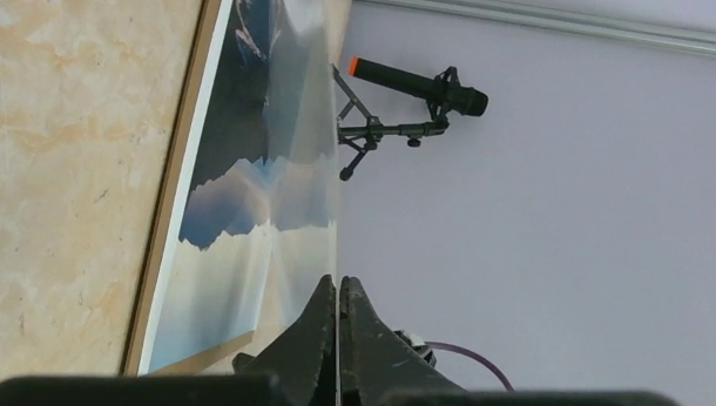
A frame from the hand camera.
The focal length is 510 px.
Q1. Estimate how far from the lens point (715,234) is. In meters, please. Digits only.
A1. 0.858

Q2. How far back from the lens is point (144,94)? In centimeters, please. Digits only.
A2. 26.8

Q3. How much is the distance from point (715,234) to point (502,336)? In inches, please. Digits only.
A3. 15.5

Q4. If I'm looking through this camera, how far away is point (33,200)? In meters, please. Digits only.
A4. 0.198

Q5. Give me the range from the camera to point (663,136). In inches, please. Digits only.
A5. 34.8

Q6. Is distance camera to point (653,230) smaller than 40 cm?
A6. No.

